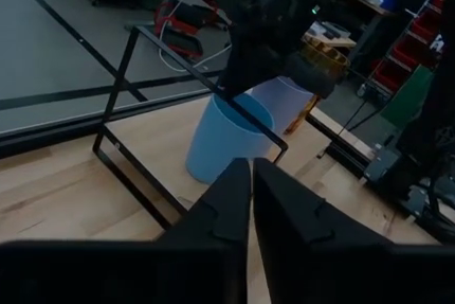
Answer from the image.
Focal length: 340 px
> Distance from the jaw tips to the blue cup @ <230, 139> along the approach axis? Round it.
Roughly 23 centimetres
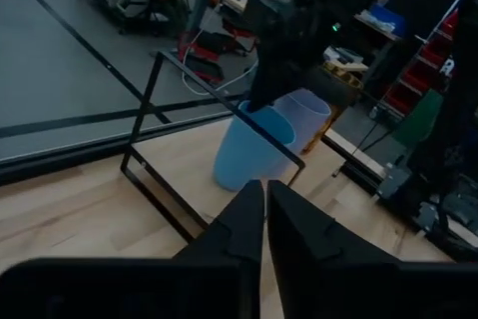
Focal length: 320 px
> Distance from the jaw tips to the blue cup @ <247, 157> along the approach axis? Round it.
Roughly 25 centimetres
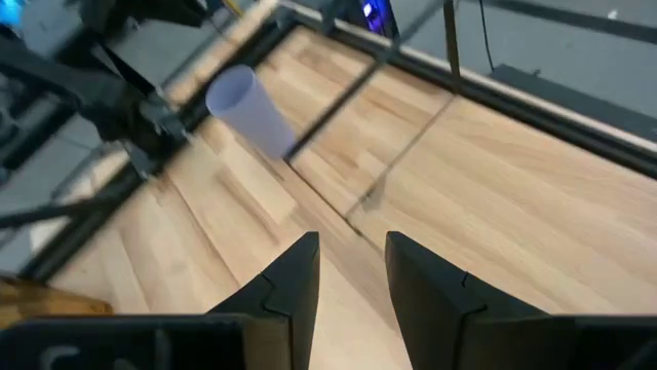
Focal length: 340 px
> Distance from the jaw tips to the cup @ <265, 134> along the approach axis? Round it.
Roughly 38 centimetres
